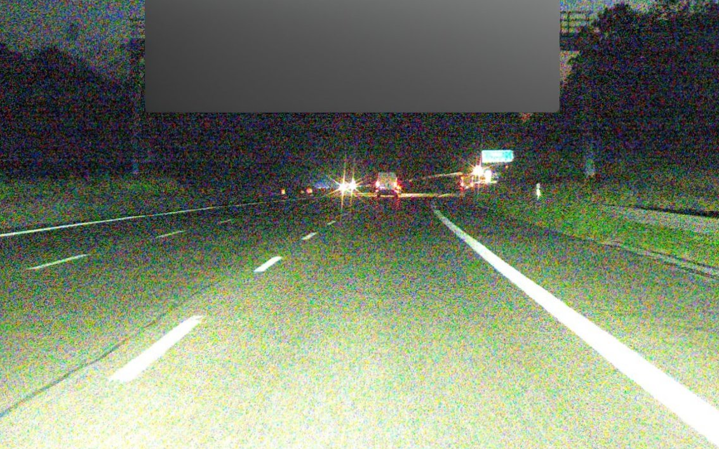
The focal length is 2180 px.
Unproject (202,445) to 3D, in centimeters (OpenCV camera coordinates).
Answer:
(-88, 124, 1230)

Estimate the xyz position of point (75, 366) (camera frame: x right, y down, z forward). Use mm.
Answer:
(-2214, 1104, 16997)

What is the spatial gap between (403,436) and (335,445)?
1.93 feet

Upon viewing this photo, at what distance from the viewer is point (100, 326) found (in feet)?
70.0

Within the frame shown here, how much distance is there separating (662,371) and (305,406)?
384 cm

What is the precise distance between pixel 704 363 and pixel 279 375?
3.70 metres

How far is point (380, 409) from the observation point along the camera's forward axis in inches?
556

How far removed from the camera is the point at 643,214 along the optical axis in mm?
50601

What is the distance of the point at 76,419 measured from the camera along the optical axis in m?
13.4

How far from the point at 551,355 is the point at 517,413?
4595 millimetres

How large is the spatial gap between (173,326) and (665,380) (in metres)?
6.51

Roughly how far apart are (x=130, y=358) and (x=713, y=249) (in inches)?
872

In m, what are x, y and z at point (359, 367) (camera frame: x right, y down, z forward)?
(0.00, 1.12, 17.22)

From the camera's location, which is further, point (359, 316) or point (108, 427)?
point (359, 316)

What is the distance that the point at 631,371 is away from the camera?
56.0ft

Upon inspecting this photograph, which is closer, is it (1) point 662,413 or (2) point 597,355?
(1) point 662,413

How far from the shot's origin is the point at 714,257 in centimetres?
3700

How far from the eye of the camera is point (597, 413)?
1406 centimetres

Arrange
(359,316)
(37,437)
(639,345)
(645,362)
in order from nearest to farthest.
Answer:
(37,437)
(645,362)
(639,345)
(359,316)

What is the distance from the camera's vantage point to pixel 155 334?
20.3 m

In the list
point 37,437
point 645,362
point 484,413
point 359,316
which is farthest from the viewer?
point 359,316

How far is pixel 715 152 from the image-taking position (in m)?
66.8

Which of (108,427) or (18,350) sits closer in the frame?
(108,427)
